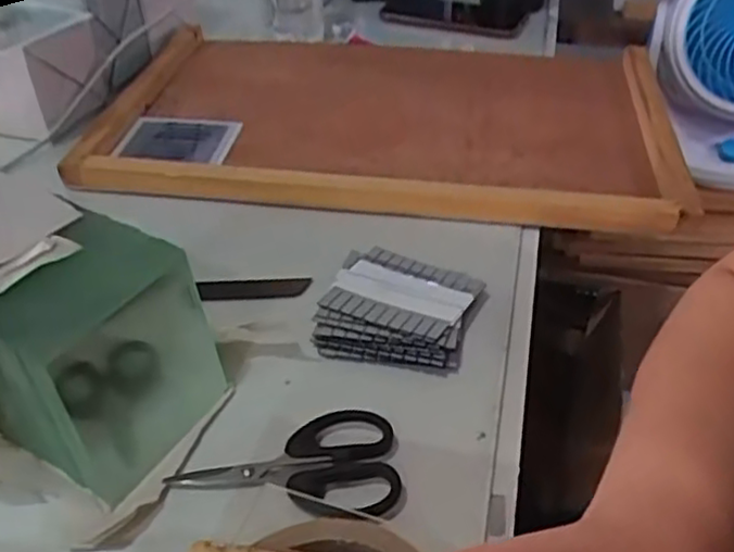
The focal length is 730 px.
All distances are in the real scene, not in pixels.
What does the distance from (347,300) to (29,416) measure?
18.4cm

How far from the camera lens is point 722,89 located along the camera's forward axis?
811 mm

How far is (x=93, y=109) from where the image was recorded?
701 mm

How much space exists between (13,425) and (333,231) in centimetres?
27.0

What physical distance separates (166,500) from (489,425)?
0.552 ft

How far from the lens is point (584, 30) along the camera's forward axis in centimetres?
128.2

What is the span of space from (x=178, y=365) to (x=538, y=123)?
0.396 meters

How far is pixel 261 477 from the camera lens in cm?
35.7

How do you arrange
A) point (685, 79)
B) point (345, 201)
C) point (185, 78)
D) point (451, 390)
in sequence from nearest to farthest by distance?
point (451, 390) → point (345, 201) → point (185, 78) → point (685, 79)

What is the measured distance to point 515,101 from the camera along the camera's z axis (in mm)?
692

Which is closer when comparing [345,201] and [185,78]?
[345,201]

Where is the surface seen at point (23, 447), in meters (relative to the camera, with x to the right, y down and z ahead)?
(-0.173, 0.086, 0.369)

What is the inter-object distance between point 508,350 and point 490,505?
0.111 metres

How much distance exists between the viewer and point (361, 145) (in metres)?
0.608

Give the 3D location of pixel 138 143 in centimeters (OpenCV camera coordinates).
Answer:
(-18.7, -10.8, 59.9)

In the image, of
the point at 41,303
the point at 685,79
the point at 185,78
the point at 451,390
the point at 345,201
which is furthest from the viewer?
the point at 685,79

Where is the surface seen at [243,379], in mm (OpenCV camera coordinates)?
(-69, 58, 412)

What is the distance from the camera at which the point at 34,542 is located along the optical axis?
336 mm

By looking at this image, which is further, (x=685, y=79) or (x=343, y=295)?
(x=685, y=79)

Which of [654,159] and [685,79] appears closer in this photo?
[654,159]

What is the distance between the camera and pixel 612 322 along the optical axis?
999 millimetres

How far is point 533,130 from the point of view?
64.5 centimetres

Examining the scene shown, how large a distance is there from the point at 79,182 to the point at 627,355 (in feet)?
2.441
